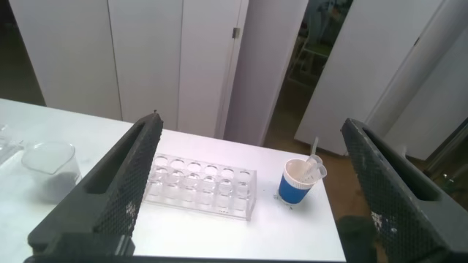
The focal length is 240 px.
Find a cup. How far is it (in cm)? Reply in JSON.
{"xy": [295, 186], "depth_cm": 50.8}
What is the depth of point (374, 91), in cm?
146.8
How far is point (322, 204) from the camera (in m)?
0.574
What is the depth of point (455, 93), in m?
1.582
